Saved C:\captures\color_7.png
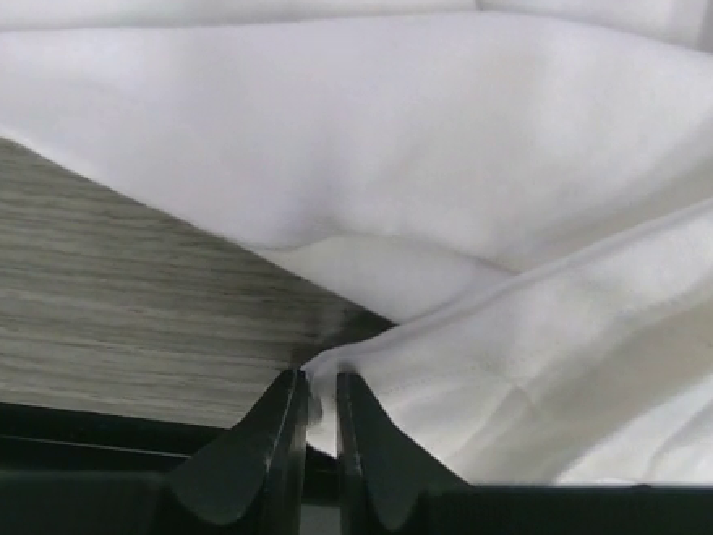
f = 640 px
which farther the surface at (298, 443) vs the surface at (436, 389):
The surface at (436, 389).
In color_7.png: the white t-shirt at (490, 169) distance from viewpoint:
5 inches.
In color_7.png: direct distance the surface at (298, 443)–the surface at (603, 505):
4 inches.
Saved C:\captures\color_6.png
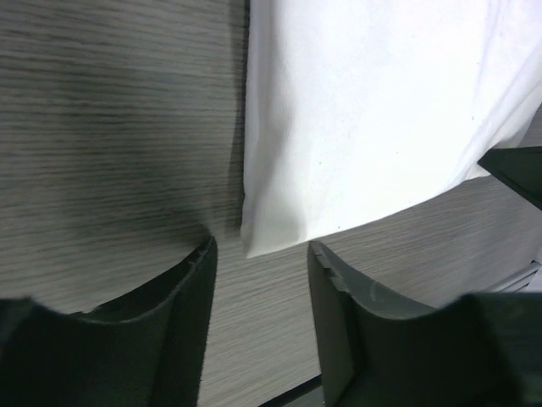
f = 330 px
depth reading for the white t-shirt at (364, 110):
6 inches.
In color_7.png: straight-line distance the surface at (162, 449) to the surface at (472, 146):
4 inches.
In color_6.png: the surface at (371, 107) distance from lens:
6 inches.
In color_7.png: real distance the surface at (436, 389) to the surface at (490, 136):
2 inches.
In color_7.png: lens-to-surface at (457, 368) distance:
5 inches.
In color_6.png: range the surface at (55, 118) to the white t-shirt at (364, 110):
5 inches.
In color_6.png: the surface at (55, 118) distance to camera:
4 inches.
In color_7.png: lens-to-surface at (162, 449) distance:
6 inches.
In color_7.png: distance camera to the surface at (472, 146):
5 inches.
